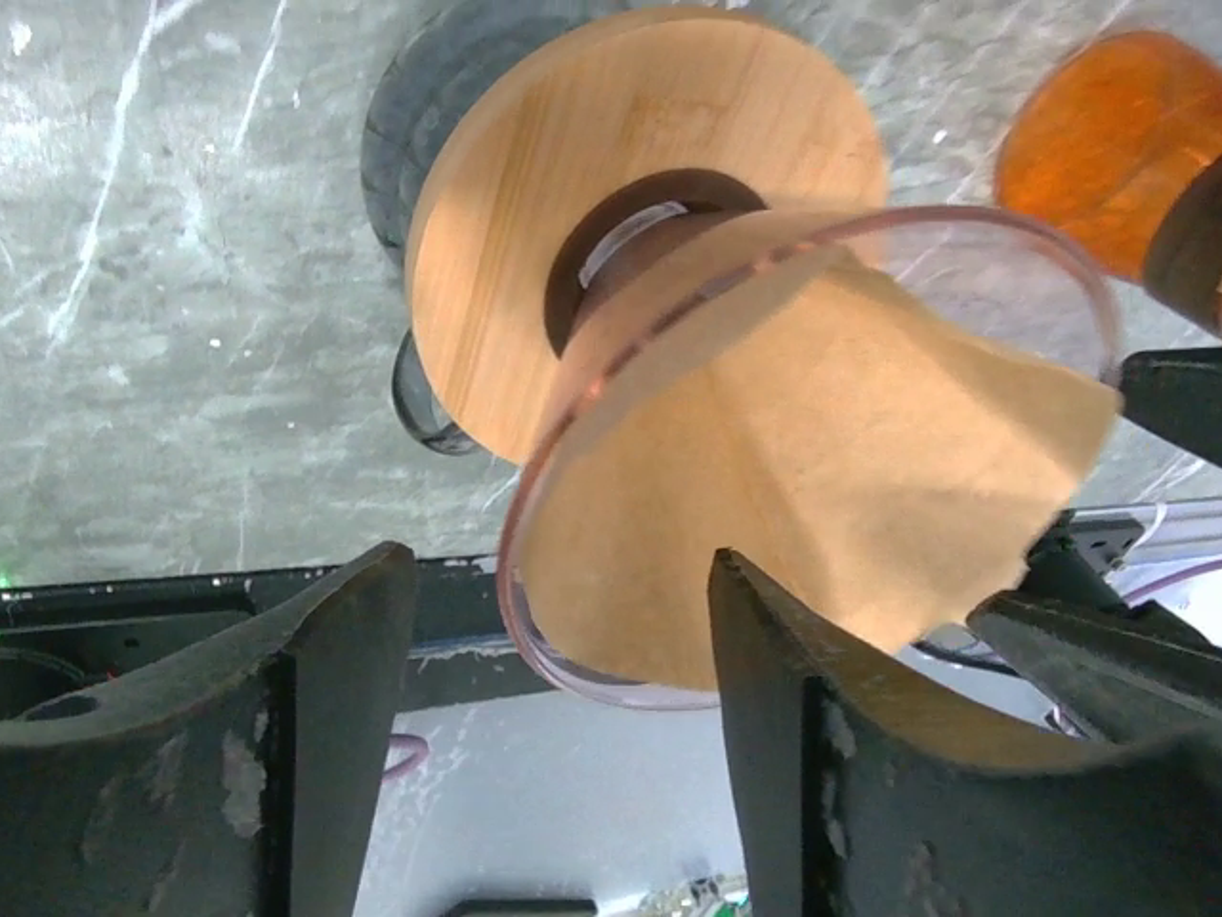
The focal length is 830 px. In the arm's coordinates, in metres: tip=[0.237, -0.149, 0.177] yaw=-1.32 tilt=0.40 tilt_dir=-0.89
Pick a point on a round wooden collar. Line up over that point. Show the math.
Round wooden collar: at (671, 90)
Going straight down, the gripper lands at: (560, 560)
Offset right in the image ≈ 0.046 m
Offset up in the image ≈ 0.058 m
Image right, in the arm's axes = (cos(yaw), sin(yaw)) = (cos(-1.32), sin(-1.32)) = (0.248, -0.969)
Image up, in the arm's axes = (-sin(yaw), cos(yaw)) = (0.969, 0.248)
Move = offset right · image right + offset up · image up = 0.046 · (0.248, -0.969) + 0.058 · (0.969, 0.248) = (0.068, -0.030) m
Goal = tip + move = (0.237, -0.149) + (0.068, -0.030) = (0.305, -0.179) m
Distance to move = √(0.068² + (-0.030)²) = 0.074 m
Already lined up (within 0.02 m)? 0.074 ≥ 0.02, so no
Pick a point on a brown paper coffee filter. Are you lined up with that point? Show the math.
Brown paper coffee filter: at (850, 444)
Going straight down, the gripper lands at: (560, 560)
Offset right in the image ≈ 0.070 m
Offset up in the image ≈ -0.004 m
Image right, in the arm's axes = (cos(yaw), sin(yaw)) = (cos(-1.32), sin(-1.32)) = (0.248, -0.969)
Image up, in the arm's axes = (-sin(yaw), cos(yaw)) = (0.969, 0.248)
Move = offset right · image right + offset up · image up = 0.070 · (0.248, -0.969) + (-0.004) · (0.969, 0.248) = (0.013, -0.069) m
Goal = tip + move = (0.237, -0.149) + (0.013, -0.069) = (0.250, -0.218) m
Distance to move = √(0.013² + (-0.069)²) = 0.070 m
Lined up (within 0.02 m)? 0.070 ≥ 0.02, so no
